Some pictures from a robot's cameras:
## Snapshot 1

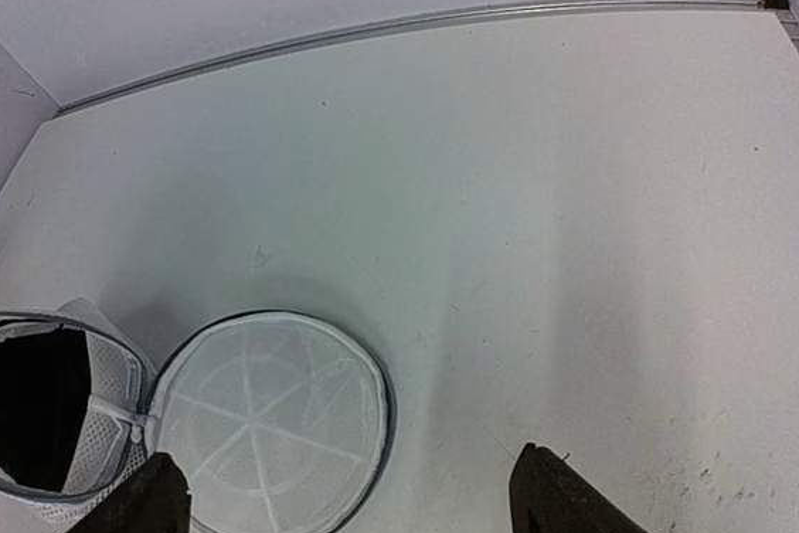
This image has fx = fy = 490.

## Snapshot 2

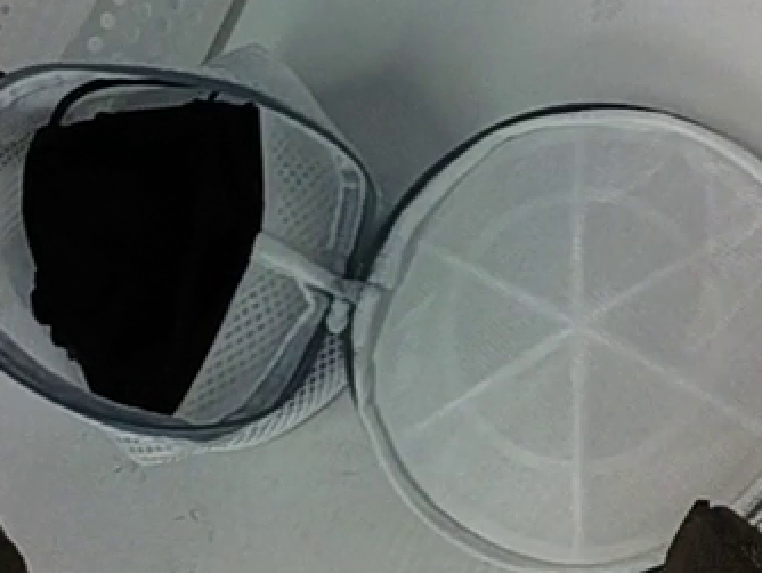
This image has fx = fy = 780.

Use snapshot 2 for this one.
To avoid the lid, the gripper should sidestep left.
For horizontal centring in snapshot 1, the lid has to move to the right.
